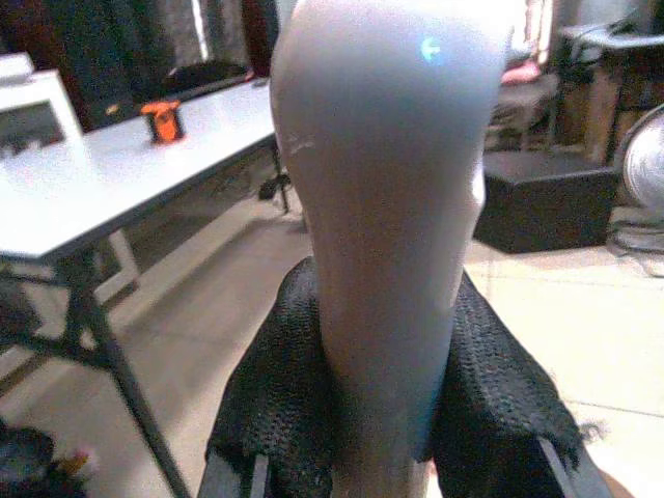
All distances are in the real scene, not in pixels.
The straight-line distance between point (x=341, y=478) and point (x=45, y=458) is 107.2cm.
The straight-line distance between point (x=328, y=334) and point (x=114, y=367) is 67.6cm.
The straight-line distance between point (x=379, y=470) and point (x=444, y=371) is 2.1cm.
